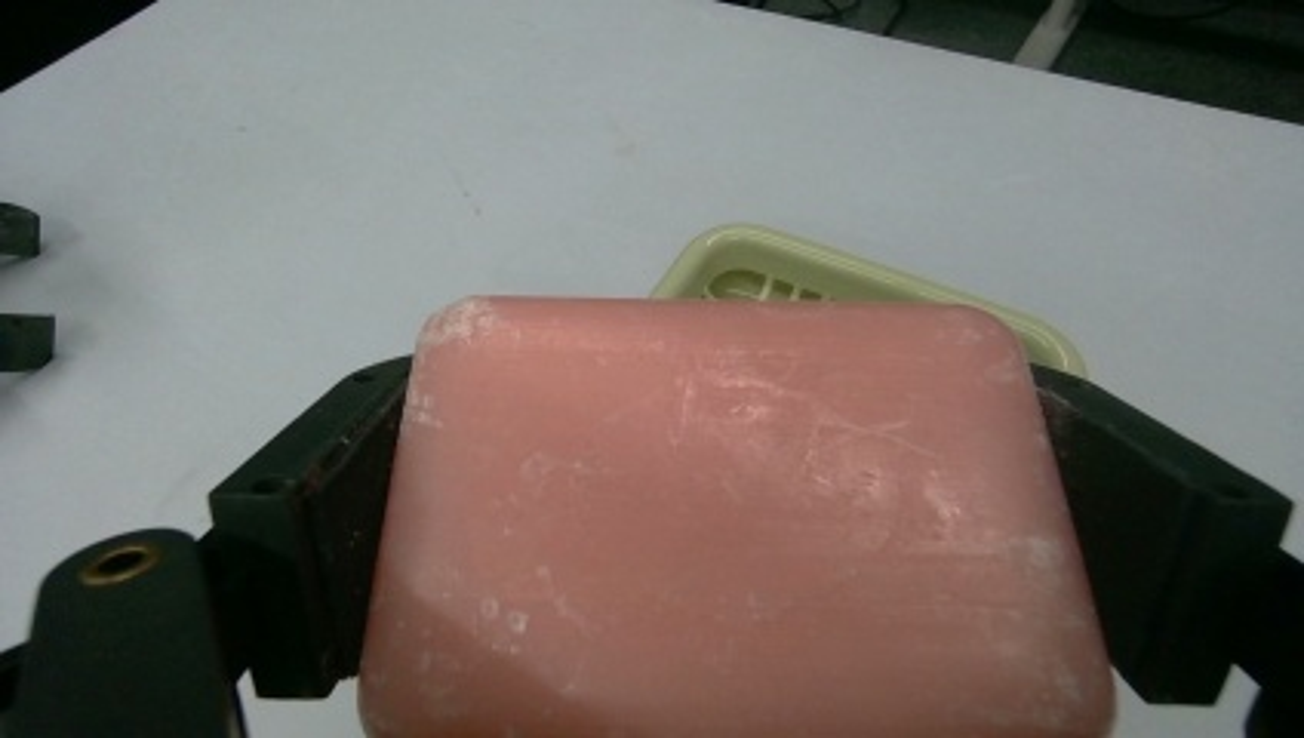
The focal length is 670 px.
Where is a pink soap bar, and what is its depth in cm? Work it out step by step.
Pixel: (730, 539)
Edge pixels: (389, 518), (1068, 518)
Apparent size = 1068 − 389 = 679 px
Actual size ≈ 6.9 cm
Depth = focal length × actual size ÷ apparent size = 670 × 6.9 ÷ 679 = 6.8 cm
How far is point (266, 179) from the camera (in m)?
0.318
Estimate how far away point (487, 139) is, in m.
0.312
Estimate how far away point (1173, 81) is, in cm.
120.4
